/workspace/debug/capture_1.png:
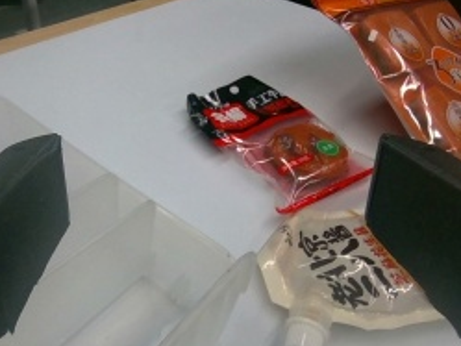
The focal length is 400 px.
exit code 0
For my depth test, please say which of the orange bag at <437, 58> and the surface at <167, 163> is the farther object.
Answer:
orange bag at <437, 58>
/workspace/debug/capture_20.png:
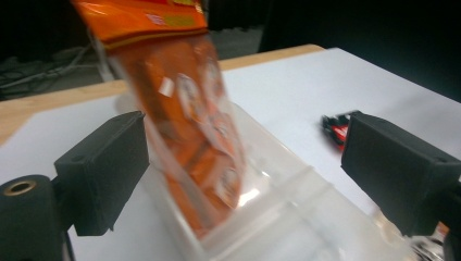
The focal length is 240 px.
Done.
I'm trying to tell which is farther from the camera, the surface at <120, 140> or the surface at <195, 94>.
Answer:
surface at <195, 94>
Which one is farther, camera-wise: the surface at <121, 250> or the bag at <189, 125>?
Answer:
surface at <121, 250>
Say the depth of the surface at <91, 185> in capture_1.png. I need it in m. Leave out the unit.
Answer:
0.191
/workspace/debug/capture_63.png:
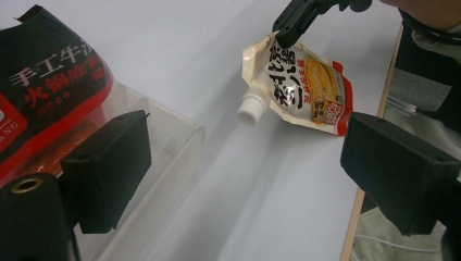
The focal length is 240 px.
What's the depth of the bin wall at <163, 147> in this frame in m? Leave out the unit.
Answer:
0.233
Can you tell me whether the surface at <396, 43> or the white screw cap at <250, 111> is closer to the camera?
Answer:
white screw cap at <250, 111>
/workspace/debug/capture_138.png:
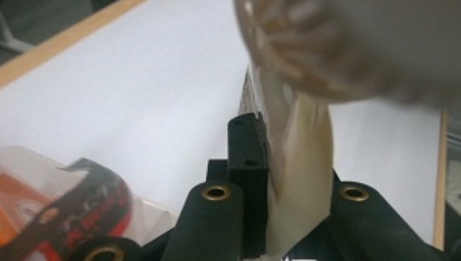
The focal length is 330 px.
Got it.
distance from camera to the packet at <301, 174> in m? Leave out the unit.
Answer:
0.072
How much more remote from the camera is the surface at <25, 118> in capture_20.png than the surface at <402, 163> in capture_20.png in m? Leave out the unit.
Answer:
0.241
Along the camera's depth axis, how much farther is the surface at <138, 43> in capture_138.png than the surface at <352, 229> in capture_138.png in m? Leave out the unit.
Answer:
0.447
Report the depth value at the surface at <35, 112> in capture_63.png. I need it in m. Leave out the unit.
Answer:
0.118
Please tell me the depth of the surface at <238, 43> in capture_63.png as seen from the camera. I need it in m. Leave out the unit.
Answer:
0.337
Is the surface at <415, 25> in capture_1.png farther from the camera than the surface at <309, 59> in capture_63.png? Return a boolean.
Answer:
true
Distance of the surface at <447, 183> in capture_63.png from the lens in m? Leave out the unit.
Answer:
0.064
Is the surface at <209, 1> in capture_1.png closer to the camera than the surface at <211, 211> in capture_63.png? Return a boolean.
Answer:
false
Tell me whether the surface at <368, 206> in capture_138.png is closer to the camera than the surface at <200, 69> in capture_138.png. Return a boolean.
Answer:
true
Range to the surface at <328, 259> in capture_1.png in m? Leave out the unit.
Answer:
0.248
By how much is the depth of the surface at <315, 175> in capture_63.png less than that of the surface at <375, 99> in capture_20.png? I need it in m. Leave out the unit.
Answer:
0.233
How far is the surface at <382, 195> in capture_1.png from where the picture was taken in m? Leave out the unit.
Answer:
0.096
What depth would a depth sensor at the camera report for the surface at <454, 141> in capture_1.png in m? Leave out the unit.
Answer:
0.329
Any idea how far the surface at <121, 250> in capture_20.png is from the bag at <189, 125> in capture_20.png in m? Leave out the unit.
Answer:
0.134
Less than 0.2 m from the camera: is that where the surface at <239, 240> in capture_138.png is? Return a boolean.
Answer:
true
